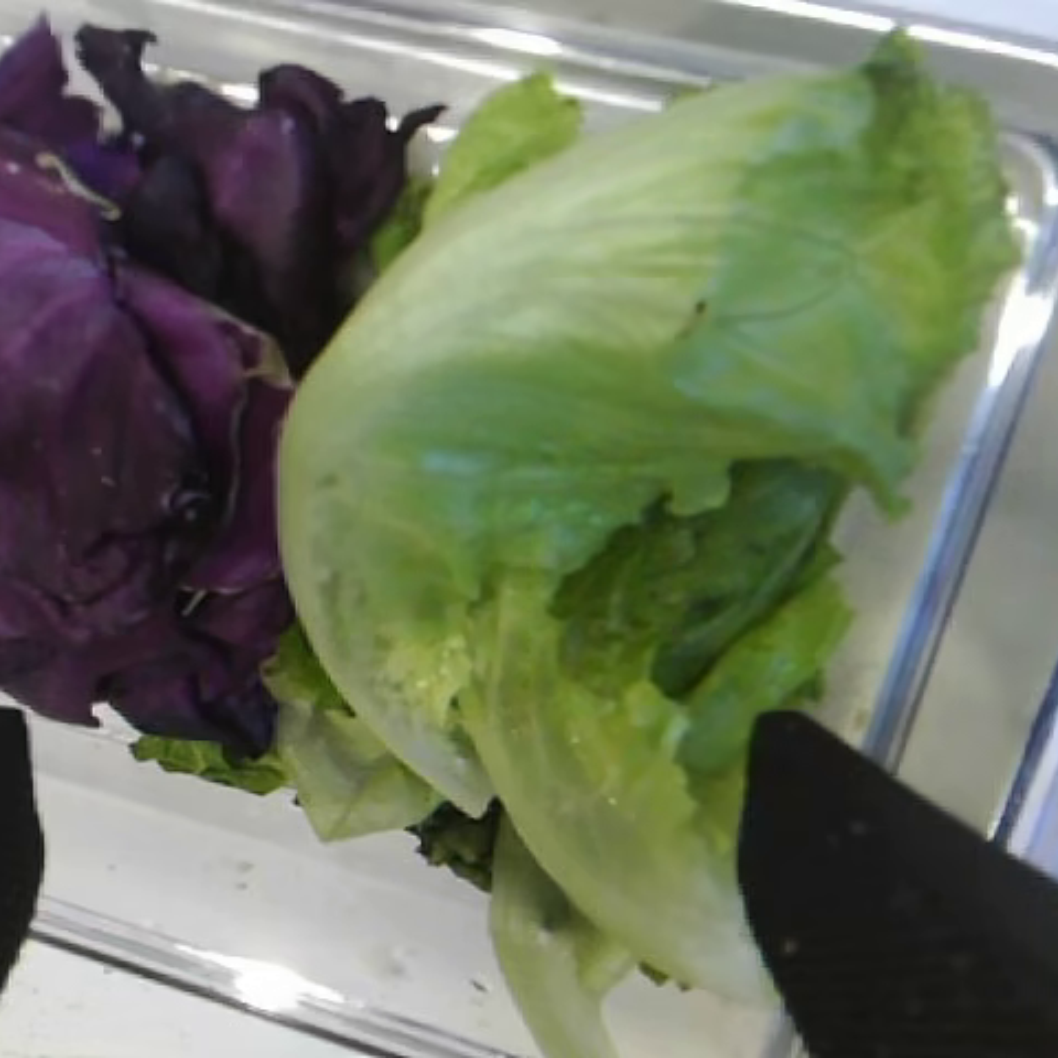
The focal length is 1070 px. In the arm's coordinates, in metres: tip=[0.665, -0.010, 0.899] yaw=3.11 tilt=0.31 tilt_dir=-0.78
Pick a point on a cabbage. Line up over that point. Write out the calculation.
Cabbage: at (585, 435)
Spot straight below the gripper: (444, 688)
Offset right in the image ≈ 0.020 m
Offset up in the image ≈ 0.039 m
Image right, in the arm's axes = (cos(yaw), sin(yaw)) = (cos(3.11), sin(3.11)) = (-1.000, 0.032)
Image up, in the arm's axes = (-sin(yaw), cos(yaw)) = (-0.032, -1.000)
Move = offset right · image right + offset up · image up = 0.020 · (-1.000, 0.032) + 0.039 · (-0.032, -1.000) = (-0.021, -0.038) m
Target = tip + move = (0.665, -0.010) + (-0.021, -0.038) = (0.644, -0.048) m
Distance to move = √((-0.021)² + (-0.038)²) = 0.043 m
Lined up to begin with (within 0.02 m)? 0.043 ≥ 0.02, so no
